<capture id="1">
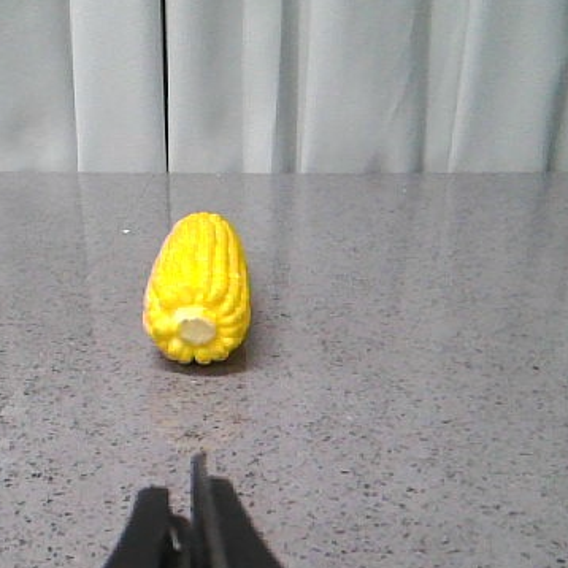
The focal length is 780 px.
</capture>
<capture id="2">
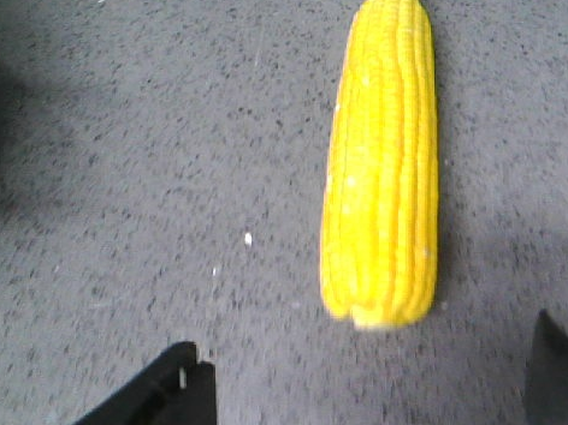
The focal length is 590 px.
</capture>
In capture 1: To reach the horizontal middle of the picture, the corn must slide right.
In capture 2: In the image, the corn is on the right.
